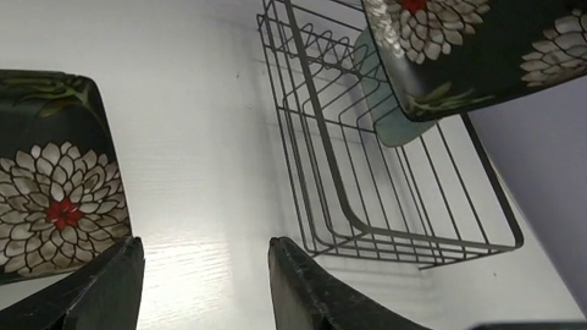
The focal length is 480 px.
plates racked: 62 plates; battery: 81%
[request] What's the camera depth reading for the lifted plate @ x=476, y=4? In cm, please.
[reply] I'd estimate 43.5 cm.
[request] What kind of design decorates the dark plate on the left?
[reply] It has a large pale flower with a red center.
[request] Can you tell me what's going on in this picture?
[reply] A gripper is over a white surface with a dark floral plate on the left, a similar one at the upper right, and a wire rack holding a pale cup-like item.
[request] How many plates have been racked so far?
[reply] 62 plates
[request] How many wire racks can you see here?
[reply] There is one wire rack.
